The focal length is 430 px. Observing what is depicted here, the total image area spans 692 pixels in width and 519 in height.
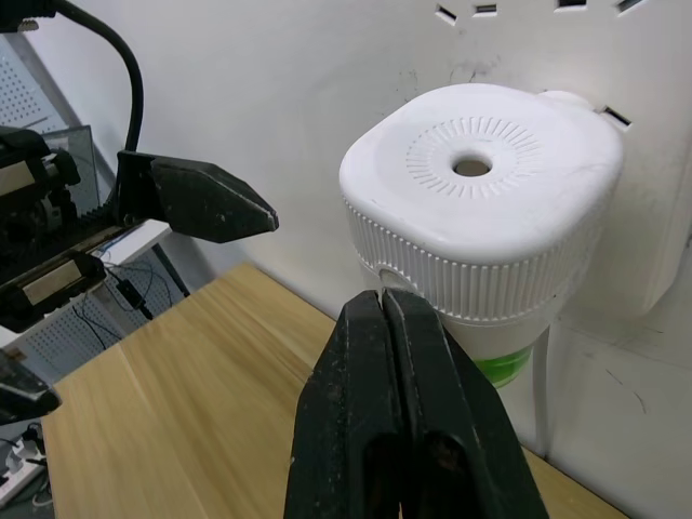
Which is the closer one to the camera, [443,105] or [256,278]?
[443,105]

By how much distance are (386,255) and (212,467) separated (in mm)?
308

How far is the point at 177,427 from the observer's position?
372mm

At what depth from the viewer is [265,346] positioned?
429 mm

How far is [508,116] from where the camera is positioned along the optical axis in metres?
0.102

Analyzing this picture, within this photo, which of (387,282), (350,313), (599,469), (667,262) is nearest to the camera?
(350,313)

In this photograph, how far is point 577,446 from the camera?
0.878 feet

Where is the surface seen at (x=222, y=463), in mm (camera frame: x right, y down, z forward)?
(-99, 161, 330)

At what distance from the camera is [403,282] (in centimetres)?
9.6

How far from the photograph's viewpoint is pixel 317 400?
0.208 ft

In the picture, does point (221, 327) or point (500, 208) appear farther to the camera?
point (221, 327)

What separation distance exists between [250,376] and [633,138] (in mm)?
359

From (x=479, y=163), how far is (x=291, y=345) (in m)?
0.351

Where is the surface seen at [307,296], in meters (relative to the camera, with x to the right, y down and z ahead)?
(-0.049, 0.045, 0.518)

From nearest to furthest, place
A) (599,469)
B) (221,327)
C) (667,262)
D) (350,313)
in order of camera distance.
(350,313) → (667,262) → (599,469) → (221,327)

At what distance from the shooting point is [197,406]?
38.6 cm

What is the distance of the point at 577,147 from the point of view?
0.090 m

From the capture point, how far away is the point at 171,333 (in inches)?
19.45

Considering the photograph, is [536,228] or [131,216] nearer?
[536,228]

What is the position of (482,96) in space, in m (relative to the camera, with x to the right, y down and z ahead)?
(0.036, -0.043, 0.109)

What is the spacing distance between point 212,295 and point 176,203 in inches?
15.91

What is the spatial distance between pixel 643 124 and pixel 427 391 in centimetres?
10.9
